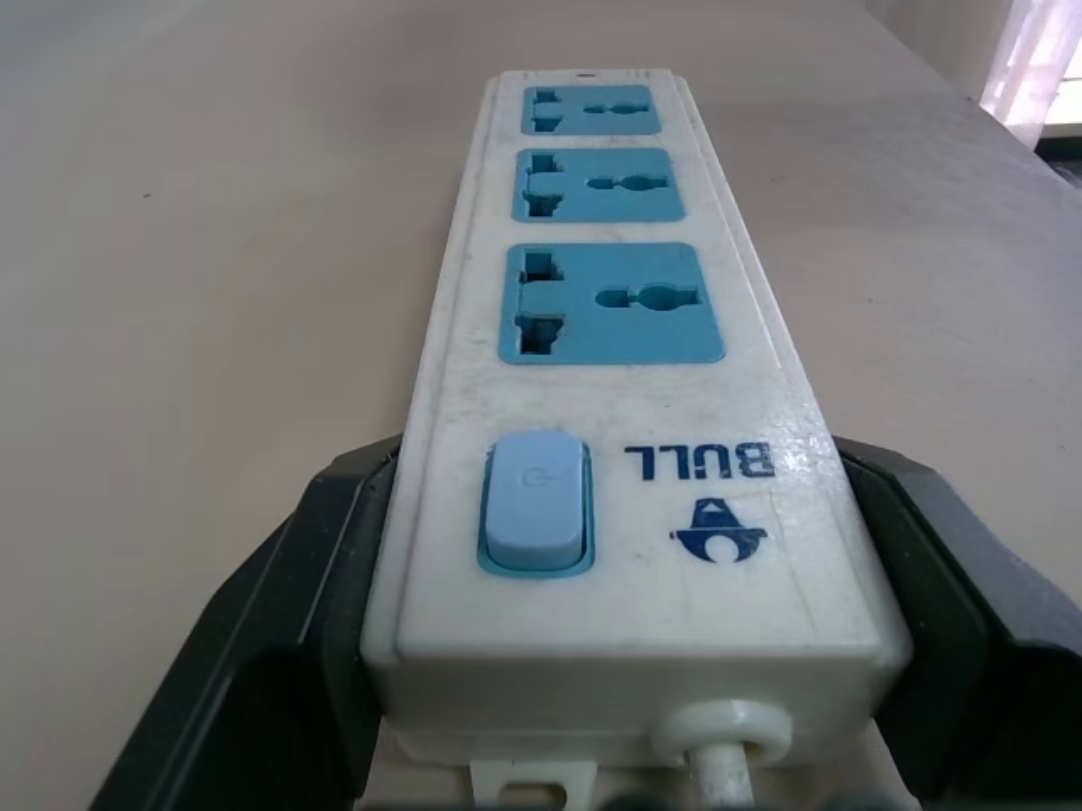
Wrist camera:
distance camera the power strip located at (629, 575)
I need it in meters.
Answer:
Around 0.070 meters
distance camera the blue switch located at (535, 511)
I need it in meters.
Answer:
Around 0.073 meters
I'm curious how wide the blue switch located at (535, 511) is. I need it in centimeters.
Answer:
Around 1.2 centimeters
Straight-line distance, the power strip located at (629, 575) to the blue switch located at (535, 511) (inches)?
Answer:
Around 0.5 inches
